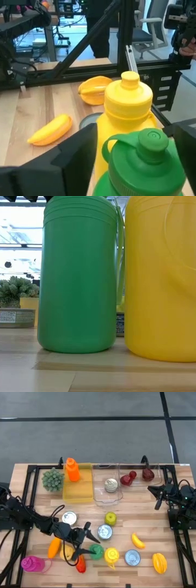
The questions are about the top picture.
Q: What advance is still needed to bring the fingertips level with the yellow bottle at <126, 109> (millimeters)? Format: JSON
A: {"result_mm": 52}
Q: How far do the fingertips need to slide left or right to match up with the yellow bottle at <126, 109> (millimeters)? Format: JSON Positive means right.
A: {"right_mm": -6}
Q: you need to point at the green bottle at <143, 158> - up or down in your camera picture? Format: JSON
A: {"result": "down"}
Q: Report the depth value at the green bottle at <143, 158>. (in millimeters) Format: JSON
A: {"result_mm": 102}
Q: How far to the left or right of where the gripper is pointing is the green bottle at <143, 158> (millimeters)? Format: JSON Use signs: + is right.
A: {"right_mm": 3}
